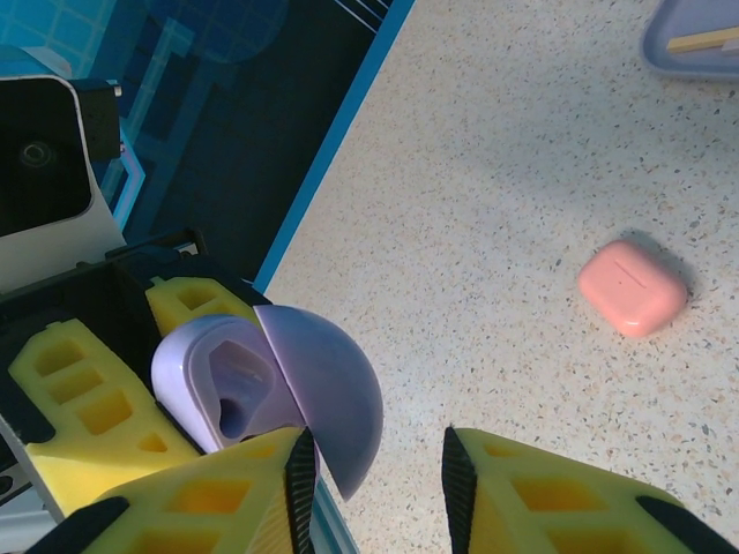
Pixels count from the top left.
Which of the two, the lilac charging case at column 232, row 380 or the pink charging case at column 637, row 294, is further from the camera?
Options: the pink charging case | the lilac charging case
the pink charging case
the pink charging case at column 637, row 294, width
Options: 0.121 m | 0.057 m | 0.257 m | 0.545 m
0.057 m
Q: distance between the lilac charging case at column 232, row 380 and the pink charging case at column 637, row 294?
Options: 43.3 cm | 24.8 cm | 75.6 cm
24.8 cm
